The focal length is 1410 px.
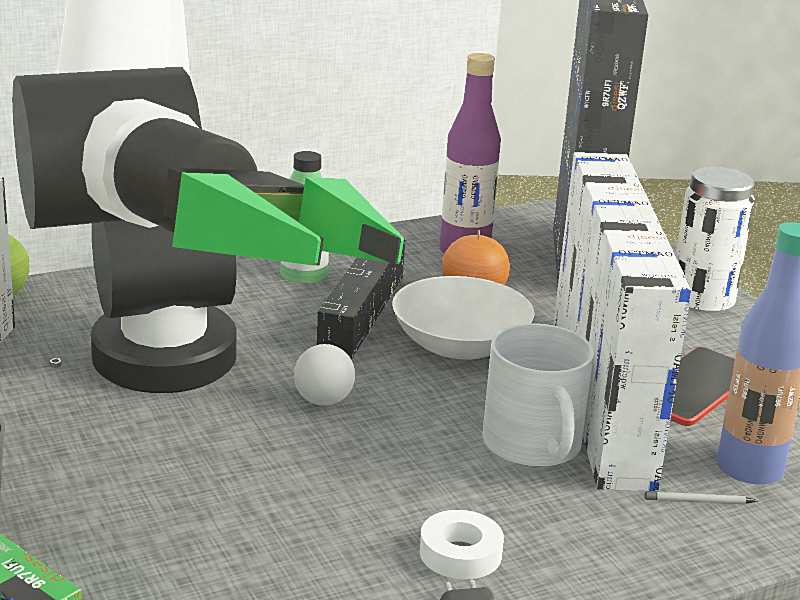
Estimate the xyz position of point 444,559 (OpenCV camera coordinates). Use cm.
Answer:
(3.4, 20.0, 109.0)

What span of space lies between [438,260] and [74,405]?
49.2 cm

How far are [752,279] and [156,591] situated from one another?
2.533 metres

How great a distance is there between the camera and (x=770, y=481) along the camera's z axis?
1.238 m

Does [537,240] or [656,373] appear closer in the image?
[656,373]

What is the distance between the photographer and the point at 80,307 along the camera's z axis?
4.797 ft

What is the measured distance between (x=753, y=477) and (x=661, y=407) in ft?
0.408

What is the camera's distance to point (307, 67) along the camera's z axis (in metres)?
1.898

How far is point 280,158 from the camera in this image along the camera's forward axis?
76.36 inches

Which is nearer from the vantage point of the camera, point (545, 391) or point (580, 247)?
point (545, 391)

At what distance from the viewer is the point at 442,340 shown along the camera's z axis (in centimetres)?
136.2

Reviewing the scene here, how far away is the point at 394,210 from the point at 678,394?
0.791m

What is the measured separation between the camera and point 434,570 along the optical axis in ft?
3.611

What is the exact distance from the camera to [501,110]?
3795 millimetres

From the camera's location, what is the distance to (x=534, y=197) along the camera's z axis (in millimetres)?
3746

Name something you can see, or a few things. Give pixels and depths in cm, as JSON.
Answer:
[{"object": "box", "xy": [357, 303], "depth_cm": 140.2}, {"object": "bowl", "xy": [459, 314], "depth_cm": 147.5}]

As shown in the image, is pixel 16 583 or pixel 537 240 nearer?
pixel 16 583

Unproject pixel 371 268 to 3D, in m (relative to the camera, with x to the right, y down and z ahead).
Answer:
(-0.030, -0.033, 1.476)
